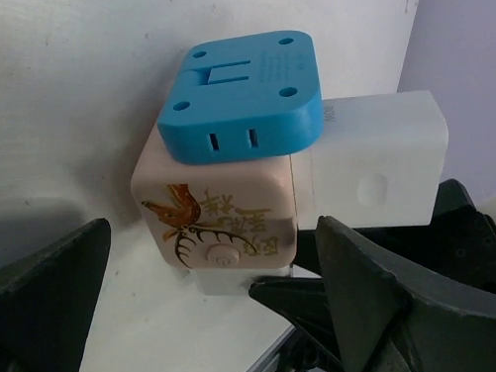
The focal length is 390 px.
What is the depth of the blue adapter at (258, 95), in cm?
12.2
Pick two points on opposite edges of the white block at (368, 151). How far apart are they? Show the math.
Physical span ≈ 5.2 cm
Edge pixels: (366, 96), (373, 226)
Span in pixels = sqrt((373 - 366)^2 + (226 - 96)^2) = 130 px
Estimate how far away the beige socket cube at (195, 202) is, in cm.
13.6
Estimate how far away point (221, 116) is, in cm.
11.3
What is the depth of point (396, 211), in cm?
14.9
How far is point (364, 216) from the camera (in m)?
0.15
